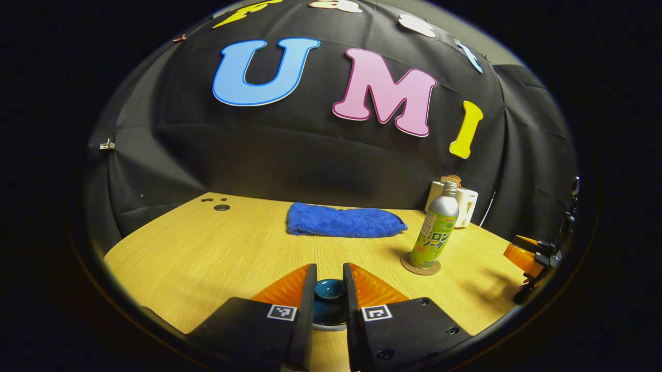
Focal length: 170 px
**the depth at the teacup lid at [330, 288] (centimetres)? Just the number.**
10.8

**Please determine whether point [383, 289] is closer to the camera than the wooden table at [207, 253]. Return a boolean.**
true

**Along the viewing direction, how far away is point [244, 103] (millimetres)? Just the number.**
376

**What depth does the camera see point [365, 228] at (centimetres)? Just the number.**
40.0

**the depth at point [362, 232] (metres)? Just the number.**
0.385

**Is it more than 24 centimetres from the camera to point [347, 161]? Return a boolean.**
true

